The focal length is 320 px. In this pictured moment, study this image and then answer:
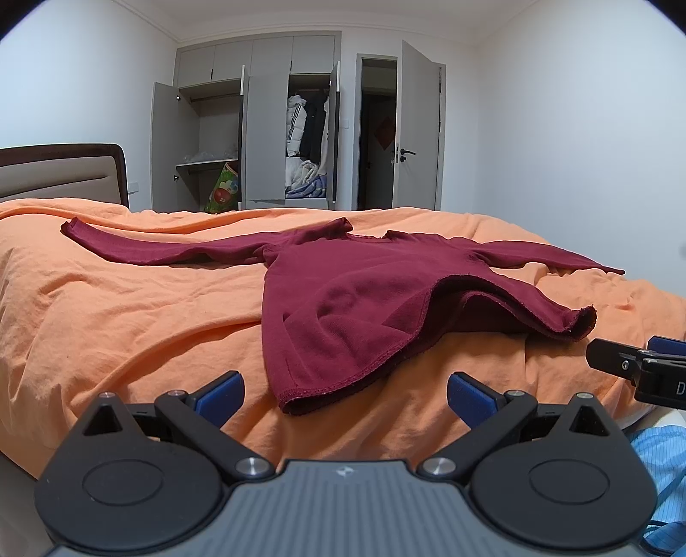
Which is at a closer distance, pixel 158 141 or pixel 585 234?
pixel 585 234

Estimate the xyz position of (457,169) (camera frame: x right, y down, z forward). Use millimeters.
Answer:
(1072, -1244, 2921)

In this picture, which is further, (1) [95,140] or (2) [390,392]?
(1) [95,140]

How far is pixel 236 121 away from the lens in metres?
3.08

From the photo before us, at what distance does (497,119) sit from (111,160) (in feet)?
10.06

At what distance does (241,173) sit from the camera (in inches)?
98.50

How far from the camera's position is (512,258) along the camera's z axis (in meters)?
0.58

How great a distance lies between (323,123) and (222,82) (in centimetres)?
115.1

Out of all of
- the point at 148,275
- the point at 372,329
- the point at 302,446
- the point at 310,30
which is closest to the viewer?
the point at 302,446

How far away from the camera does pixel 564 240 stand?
1700 millimetres

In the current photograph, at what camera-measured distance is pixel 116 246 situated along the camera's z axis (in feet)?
1.60

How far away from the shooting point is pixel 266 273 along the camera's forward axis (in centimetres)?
45.0

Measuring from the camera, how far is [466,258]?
23.31 inches

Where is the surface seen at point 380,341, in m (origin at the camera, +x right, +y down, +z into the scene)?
(0.026, 0.041, 0.274)

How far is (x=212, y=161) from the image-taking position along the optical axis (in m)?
2.84

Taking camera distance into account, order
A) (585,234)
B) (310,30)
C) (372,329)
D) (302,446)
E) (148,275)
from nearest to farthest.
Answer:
(302,446), (372,329), (148,275), (585,234), (310,30)

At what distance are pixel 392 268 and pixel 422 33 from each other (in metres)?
3.30

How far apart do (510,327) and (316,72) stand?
311.2 cm

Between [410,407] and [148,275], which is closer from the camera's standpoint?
[410,407]

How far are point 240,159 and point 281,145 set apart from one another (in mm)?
490

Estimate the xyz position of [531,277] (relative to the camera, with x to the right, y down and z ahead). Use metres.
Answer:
(0.306, -0.028, 0.479)

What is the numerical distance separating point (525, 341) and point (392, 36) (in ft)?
10.98

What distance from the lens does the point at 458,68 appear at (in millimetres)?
2505
